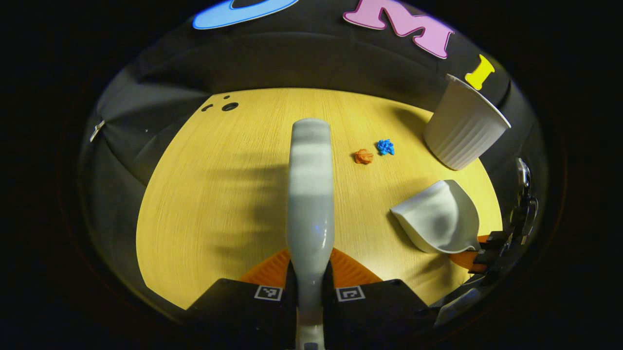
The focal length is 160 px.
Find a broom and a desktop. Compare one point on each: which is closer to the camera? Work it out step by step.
Broom: pixel (309, 195), depth ~ 10.5 cm
Desktop: pixel (218, 195), depth ~ 23.0 cm
Depths: 10.5 < 23.0
Closer to the camera: broom
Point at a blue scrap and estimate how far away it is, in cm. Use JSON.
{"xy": [385, 147], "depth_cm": 31.3}
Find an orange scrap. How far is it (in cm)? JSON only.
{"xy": [364, 156], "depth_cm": 28.2}
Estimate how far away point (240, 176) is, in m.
0.255
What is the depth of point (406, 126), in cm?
40.2
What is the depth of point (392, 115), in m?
0.424
